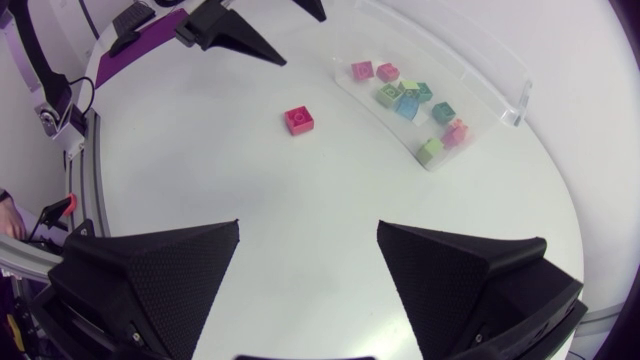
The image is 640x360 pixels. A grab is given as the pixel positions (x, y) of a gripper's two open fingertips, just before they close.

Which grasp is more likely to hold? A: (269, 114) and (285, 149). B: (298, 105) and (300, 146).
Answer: B

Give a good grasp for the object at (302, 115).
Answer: [[281, 131], [315, 117]]

